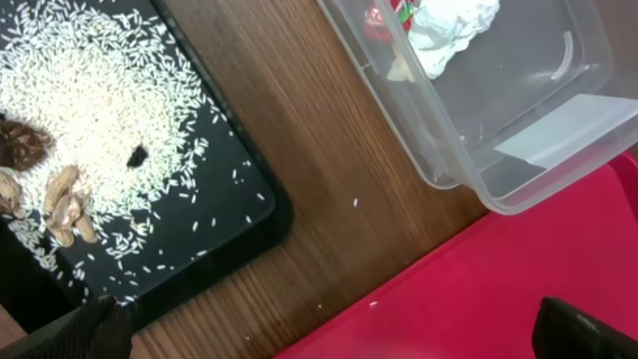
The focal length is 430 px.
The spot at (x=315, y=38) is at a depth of 0.304 m.
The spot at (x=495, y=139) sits 0.335 m from the camera.
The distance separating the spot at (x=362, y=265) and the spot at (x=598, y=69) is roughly 0.251 m.
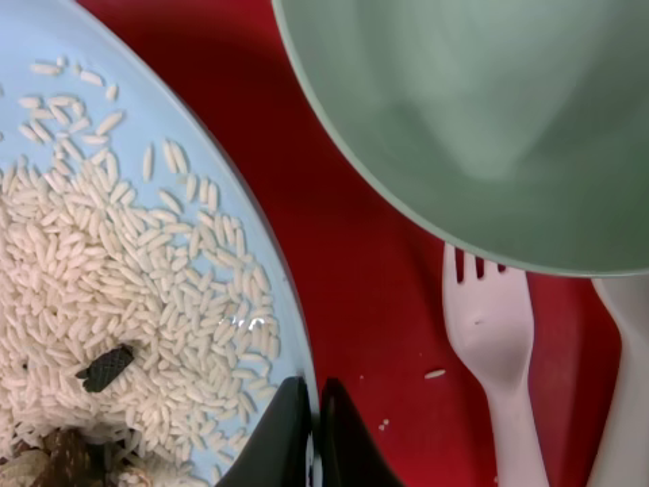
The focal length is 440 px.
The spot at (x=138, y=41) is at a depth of 0.116 m.
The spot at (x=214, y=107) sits 0.121 m from the camera.
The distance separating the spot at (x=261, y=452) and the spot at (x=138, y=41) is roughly 0.108 m.
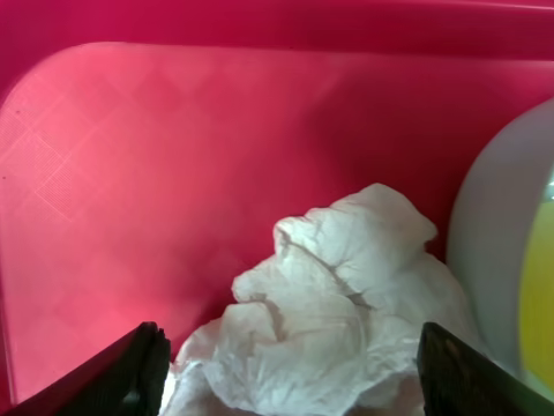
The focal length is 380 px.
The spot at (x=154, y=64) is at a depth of 0.110 m.
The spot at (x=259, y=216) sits 0.120 m from the camera.
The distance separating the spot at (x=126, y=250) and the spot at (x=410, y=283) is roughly 0.086 m.
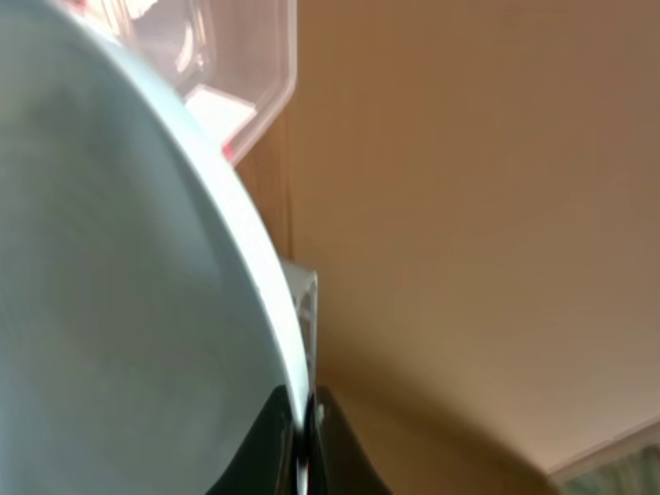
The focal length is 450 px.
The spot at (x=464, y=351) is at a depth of 0.950 m.
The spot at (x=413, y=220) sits 0.735 m from the camera.
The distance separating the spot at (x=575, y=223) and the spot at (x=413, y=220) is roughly 0.229 m.
